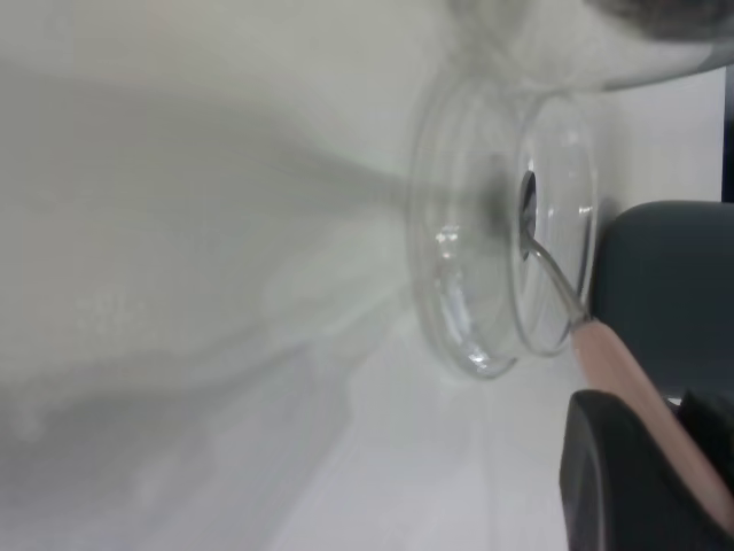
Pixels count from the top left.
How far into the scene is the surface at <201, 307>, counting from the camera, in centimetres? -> The camera is 11.7 centimetres from the surface at <201, 307>.
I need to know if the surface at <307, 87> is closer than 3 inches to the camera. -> No
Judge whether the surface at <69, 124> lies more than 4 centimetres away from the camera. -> Yes
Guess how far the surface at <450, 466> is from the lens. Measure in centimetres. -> 20.4 centimetres, roughly.
